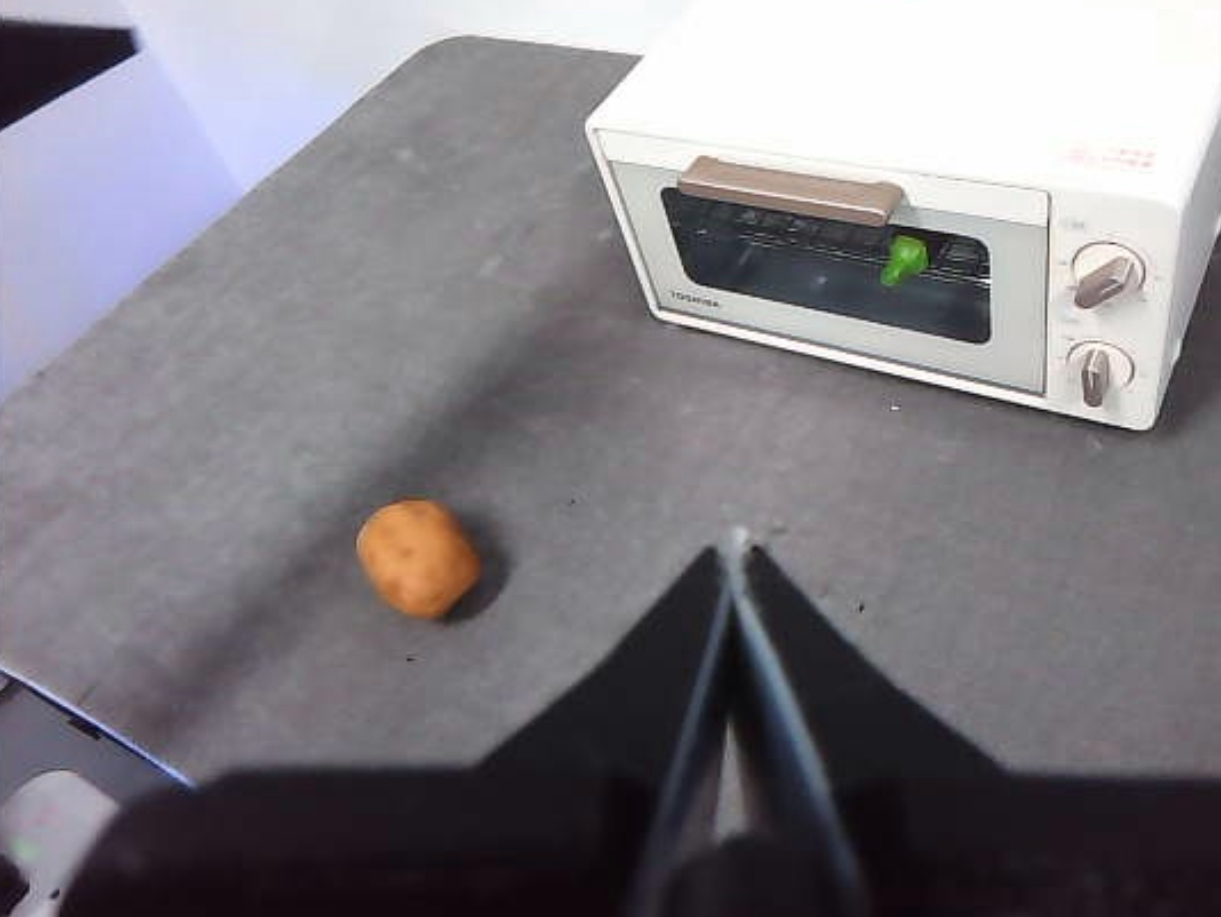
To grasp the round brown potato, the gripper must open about 2.4 inches.
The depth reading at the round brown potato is 24.6 inches.
